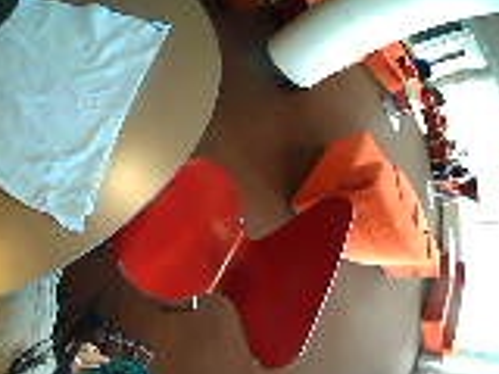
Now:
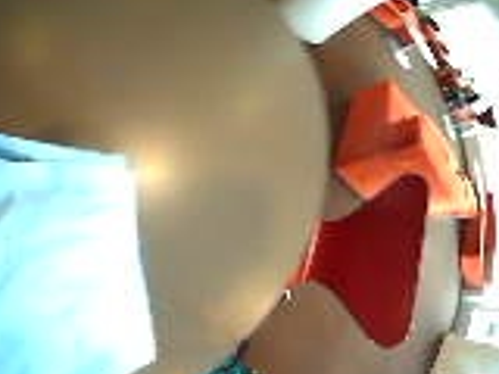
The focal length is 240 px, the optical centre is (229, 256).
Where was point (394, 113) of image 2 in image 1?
[361, 159]
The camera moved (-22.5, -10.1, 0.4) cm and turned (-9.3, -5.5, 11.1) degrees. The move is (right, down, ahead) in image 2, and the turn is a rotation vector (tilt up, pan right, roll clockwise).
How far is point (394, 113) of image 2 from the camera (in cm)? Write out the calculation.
Match in image 1: (361, 159)
Lens distortion: too large to triangulate
Depth by eye ≈ 124.7 cm
